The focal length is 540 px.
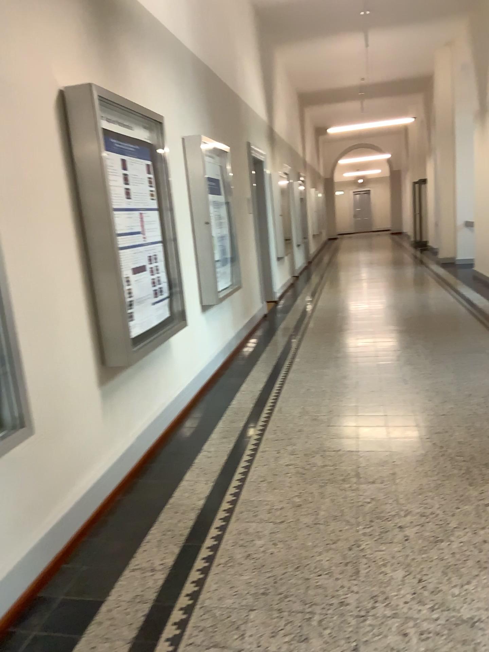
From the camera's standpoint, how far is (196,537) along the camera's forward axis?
2574mm

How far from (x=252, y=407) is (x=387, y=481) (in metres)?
1.49

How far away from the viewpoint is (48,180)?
2.61 m

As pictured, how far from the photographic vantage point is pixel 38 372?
2434mm

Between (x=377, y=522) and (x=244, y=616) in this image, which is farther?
(x=377, y=522)

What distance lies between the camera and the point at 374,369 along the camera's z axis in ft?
16.1

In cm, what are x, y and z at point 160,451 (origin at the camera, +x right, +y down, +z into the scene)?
(-56, 84, 360)

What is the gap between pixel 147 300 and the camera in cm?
356

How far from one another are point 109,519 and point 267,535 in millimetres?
845

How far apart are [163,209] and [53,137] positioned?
4.17 feet

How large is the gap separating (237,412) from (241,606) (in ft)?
6.91

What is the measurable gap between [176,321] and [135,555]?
6.42ft

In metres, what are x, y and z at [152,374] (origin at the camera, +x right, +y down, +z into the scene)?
(-0.65, 0.35, 3.80)

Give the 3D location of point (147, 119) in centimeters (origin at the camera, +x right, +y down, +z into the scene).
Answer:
(-66, -137, 365)

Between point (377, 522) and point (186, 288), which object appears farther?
point (186, 288)

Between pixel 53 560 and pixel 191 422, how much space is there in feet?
5.73

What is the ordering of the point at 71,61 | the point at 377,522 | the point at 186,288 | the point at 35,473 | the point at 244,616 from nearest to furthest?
the point at 244,616, the point at 35,473, the point at 377,522, the point at 71,61, the point at 186,288

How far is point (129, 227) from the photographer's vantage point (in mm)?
3334

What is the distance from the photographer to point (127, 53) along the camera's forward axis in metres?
3.61

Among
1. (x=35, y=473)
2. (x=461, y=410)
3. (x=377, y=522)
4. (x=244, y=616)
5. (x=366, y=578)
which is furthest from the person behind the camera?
(x=461, y=410)

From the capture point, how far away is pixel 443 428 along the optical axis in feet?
11.6

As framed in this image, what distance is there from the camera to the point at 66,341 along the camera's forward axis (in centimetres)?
268

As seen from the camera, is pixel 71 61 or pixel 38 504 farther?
pixel 71 61
